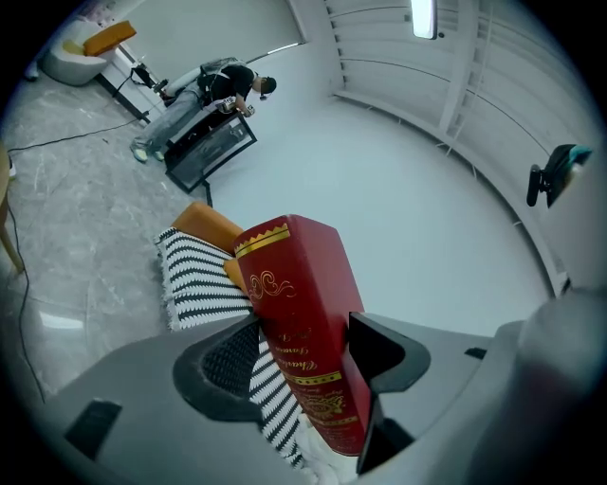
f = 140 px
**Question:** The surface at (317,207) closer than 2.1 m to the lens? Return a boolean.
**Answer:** True

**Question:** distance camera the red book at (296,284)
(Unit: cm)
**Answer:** Approximately 7.1 cm.

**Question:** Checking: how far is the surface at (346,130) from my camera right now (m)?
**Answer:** Estimated at 1.481 m.

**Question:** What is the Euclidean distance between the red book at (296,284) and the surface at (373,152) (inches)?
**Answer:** Roughly 69.0 in in a straight line.

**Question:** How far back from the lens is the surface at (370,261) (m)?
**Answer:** It's roughly 1.017 m from the lens.

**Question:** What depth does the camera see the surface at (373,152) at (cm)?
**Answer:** Depth: 129.9 cm.

